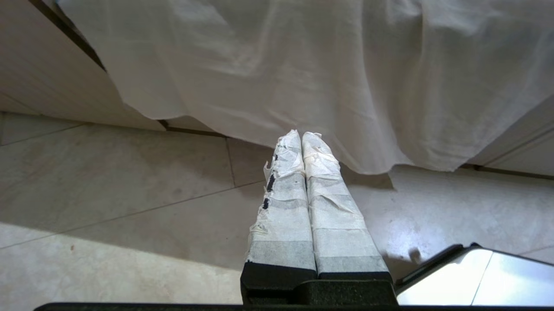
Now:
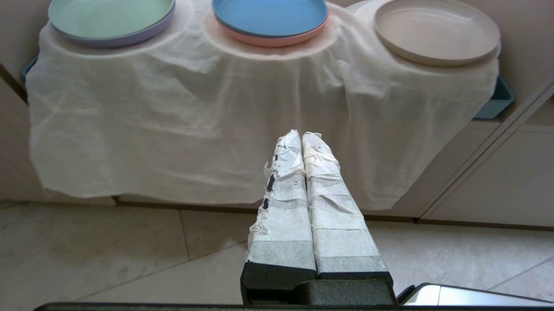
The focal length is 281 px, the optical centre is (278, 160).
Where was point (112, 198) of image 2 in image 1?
[162, 124]
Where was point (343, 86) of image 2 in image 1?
[420, 16]
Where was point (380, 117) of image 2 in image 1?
[464, 58]
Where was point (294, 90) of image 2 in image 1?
[355, 22]
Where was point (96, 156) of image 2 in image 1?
[139, 92]
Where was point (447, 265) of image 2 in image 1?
[503, 218]
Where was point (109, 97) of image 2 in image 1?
[143, 29]
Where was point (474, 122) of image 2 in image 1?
out of view
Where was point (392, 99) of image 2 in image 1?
[487, 35]
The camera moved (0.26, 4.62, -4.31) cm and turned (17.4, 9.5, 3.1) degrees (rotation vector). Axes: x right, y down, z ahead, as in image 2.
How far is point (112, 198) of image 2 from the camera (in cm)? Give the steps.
In image 1: (162, 124)
Lens distortion: small
Corrected for the turn = (162, 124) rotated by (-17.4, -9.5, -3.1) degrees = (101, 219)
Parallax in y = 219 − 198 = 21 px
Pixels from centre = 219 − 160 = 59 px
Depth = (focal length × move down − pixels from centre × move ahead) ÷ parallax = (281 × 4.62 − 59 × (-4.31)) ÷ 21 = (1298.22 − (-254.29)) ÷ 21 = 1552.51 ÷ 21 = 73.9 cm
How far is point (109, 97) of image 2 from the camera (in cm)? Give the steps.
In image 1: (143, 29)
Lens distortion: small
Corrected for the turn = (143, 29) rotated by (-17.4, -9.5, -3.1) degrees = (91, 124)
Parallax in y = 124 − 97 = 27 px
Pixels from centre = 124 − 160 = -36 px
Depth = (focal length × move down − pixels from centre × move ahead) ÷ parallax = (281 × 4.62 − (-36) × (-4.31)) ÷ 27 = (1298.22 − 155.16) ÷ 27 = 1143.06 ÷ 27 = 42.3 cm
